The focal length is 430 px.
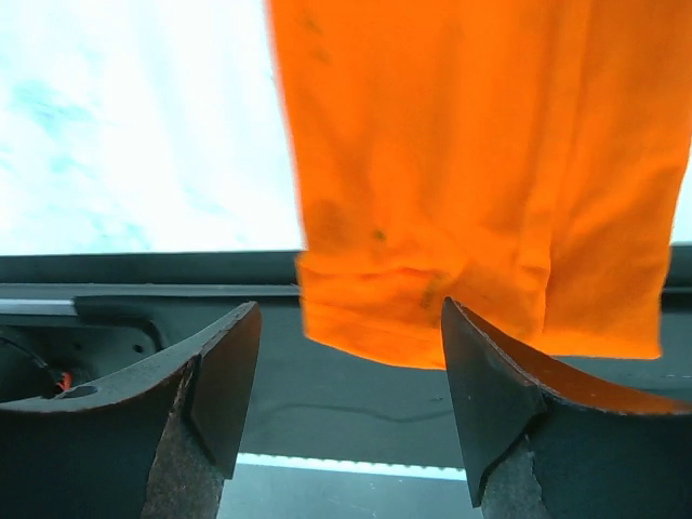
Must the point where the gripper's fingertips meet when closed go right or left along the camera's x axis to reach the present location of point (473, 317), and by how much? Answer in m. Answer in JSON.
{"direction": "right", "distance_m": 0.038}

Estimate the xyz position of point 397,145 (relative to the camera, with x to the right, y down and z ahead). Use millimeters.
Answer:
(18, -47, 173)

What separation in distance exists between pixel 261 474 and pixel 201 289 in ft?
0.48

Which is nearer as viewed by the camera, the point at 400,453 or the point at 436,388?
the point at 436,388

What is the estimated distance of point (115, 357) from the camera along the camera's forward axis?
0.25m

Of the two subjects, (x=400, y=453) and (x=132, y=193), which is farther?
(x=400, y=453)

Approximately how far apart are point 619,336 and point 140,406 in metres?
0.18

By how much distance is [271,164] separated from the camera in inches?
7.57

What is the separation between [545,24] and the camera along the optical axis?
149 millimetres

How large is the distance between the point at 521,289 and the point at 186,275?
0.17 m

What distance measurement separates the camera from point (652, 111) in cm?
15.3

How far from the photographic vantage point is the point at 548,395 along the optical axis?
72mm

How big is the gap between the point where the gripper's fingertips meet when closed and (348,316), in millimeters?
51

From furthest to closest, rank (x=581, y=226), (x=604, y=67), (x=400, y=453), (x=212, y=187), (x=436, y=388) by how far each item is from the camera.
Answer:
(x=400, y=453)
(x=436, y=388)
(x=212, y=187)
(x=581, y=226)
(x=604, y=67)

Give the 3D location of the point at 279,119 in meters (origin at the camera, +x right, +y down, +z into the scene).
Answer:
(-0.031, -0.061, 0.182)

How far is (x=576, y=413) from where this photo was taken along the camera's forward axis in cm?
6.0

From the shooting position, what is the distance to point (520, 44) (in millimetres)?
153

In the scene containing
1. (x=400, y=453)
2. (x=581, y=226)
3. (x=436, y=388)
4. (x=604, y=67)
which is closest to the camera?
(x=604, y=67)

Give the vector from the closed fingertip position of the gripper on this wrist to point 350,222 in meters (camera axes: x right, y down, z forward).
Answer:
(0.001, -0.036, 0.034)

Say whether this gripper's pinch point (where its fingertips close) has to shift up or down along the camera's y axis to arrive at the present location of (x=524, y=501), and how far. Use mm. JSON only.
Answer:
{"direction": "down", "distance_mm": 27}

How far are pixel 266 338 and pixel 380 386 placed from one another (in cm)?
6.8

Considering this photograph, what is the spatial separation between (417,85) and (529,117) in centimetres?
4.5

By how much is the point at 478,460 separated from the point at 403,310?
0.301 feet

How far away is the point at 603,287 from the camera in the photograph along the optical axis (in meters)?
0.18

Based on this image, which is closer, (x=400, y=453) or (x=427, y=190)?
(x=427, y=190)

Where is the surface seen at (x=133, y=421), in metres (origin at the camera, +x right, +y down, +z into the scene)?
(-0.034, 0.025, 0.066)

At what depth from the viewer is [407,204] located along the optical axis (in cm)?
18.1
